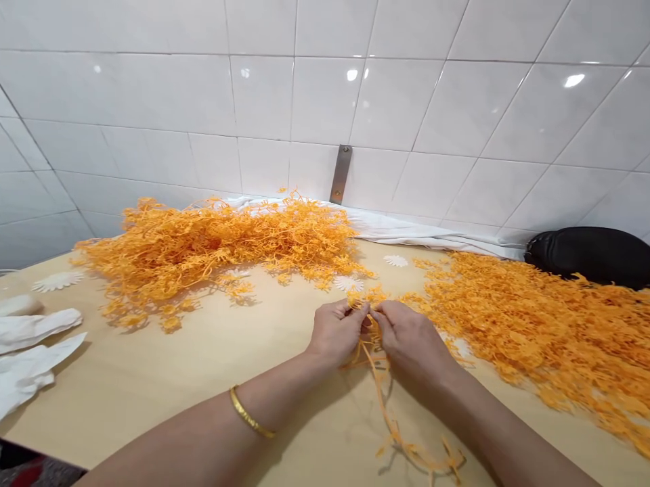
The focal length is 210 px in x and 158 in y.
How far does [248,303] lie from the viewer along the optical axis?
33.7cm

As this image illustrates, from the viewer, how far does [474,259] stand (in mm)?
535

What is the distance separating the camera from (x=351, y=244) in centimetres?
53.3

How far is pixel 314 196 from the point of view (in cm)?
61.5

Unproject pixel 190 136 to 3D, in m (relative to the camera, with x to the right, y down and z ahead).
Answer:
(-0.373, -0.392, 0.576)

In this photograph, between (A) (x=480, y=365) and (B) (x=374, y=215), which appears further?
(B) (x=374, y=215)

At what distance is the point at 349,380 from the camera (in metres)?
0.249

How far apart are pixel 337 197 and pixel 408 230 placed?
0.232 metres

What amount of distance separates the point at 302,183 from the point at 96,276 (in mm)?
515

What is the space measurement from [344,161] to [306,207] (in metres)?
0.206

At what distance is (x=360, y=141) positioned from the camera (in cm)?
51.3

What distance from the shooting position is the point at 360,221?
1.949ft

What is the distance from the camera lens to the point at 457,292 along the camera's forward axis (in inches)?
16.45

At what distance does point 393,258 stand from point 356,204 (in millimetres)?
227

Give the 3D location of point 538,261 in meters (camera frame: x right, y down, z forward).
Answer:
(0.510, 0.057, 0.525)

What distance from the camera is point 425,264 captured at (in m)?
0.520

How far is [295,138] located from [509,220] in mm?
625

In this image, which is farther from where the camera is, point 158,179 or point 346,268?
point 158,179

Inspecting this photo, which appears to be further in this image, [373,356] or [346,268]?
[346,268]

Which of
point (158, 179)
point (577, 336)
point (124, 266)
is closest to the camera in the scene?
point (124, 266)

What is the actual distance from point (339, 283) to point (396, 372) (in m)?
0.194

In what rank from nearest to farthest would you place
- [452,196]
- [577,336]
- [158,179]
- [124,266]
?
[124,266], [577,336], [452,196], [158,179]

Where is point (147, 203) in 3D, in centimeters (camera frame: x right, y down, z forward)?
(-44.5, -13.2, 51.6)
